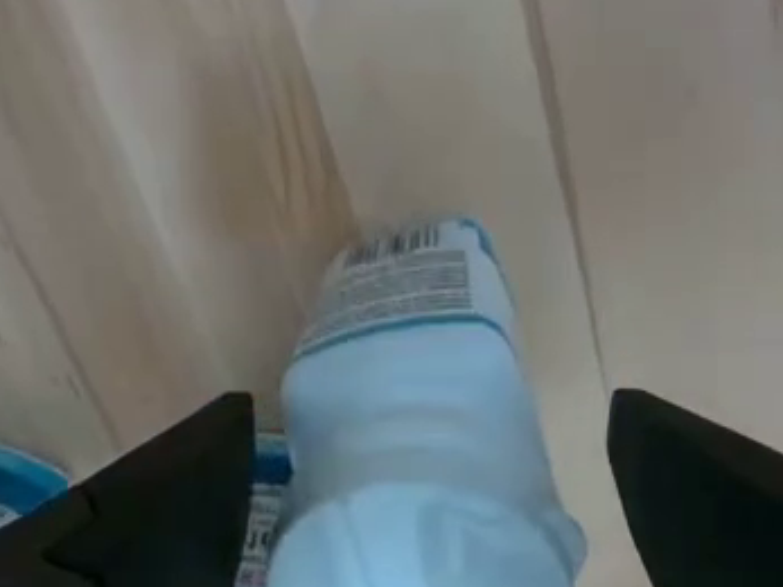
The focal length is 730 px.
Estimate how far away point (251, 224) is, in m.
0.161
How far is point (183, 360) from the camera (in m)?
0.176
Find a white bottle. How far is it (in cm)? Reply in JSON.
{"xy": [429, 554], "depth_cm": 8.6}
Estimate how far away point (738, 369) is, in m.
0.164
